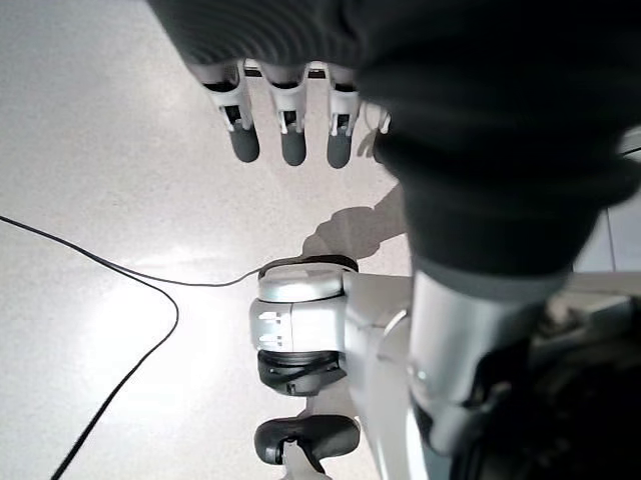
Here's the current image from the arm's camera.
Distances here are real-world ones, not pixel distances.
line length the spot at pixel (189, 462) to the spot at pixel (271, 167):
0.580 m
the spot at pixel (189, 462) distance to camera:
0.560 m
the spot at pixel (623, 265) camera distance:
0.494 m
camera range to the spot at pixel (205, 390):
0.577 m
